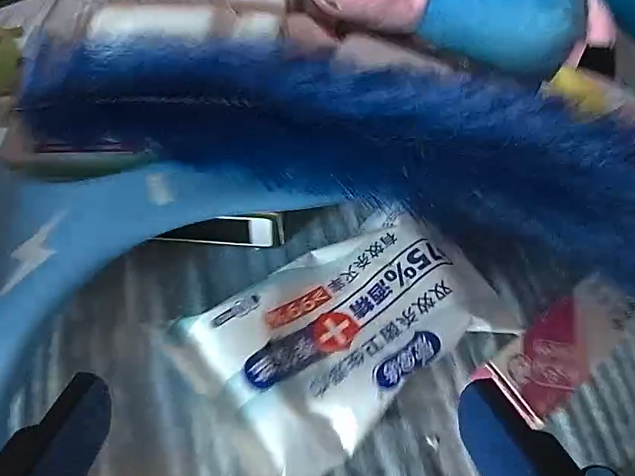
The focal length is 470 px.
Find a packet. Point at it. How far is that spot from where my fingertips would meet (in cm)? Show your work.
Where the fingertips would meet: at (276, 372), depth ≈ 13.1 cm
Packet: at (308, 355), depth ≈ 15.0 cm
Forward = object depth − fingertip depth = 15.0 − 13.1 = 1.9 cm
Right of the fingertips ≈ 1.0 cm
Down from the fingertips ≈ 0.0 cm
Straight-line distance = √(forward² + right² + down²) = √(1.9² + 1.0² + 0.0²) = 2.1 cm
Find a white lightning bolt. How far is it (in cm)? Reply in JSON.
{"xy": [31, 255], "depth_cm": 16.8}
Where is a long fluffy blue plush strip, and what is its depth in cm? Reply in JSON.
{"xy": [474, 154], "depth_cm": 16.4}
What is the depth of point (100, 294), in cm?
18.5
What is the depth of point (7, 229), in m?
0.175
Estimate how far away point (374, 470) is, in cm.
14.3
